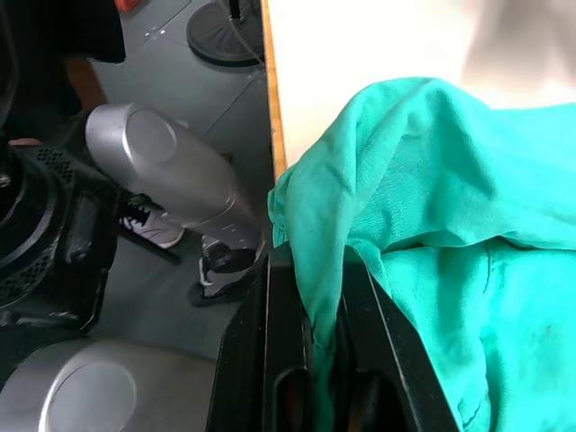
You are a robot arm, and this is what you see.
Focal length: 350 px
The camera depth at point (x=560, y=198) is 106 mm.
Out of point (x=355, y=295) and point (x=535, y=368), the one further from the camera is point (x=535, y=368).
From the camera's viewpoint, the farther of point (x=560, y=349) and point (x=435, y=93) is point (x=560, y=349).
From the look of it, point (x=361, y=267) is 76 mm from the camera.
Going straight from point (x=535, y=368) to point (x=435, y=93) covers 88 mm.
